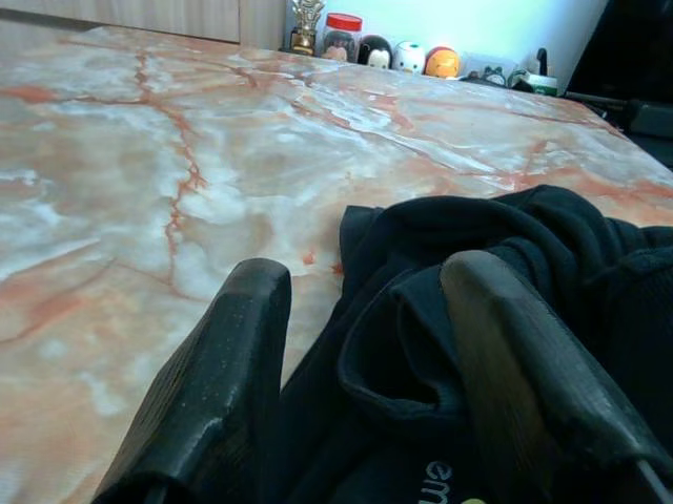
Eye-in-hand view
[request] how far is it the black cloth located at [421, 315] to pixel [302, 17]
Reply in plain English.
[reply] The segment joining the black cloth located at [421, 315] and pixel [302, 17] has a length of 115.3 cm.
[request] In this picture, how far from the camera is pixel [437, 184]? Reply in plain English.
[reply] In this image, the depth of pixel [437, 184] is roughly 39.7 cm.
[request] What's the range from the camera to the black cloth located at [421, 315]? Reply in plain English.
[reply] The distance between the camera and the black cloth located at [421, 315] comes out to 14.9 cm.
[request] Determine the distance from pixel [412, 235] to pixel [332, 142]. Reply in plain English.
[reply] Going straight from pixel [412, 235] to pixel [332, 142] covers 24.5 cm.
